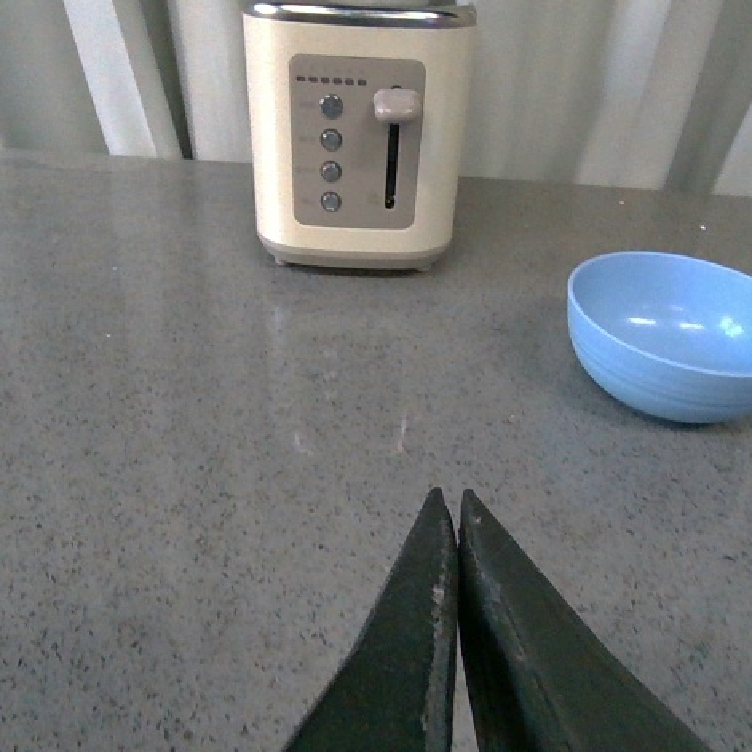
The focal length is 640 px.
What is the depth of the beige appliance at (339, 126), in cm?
42.9
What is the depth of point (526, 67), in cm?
63.4
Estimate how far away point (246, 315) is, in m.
0.435
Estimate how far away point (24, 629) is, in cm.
23.7
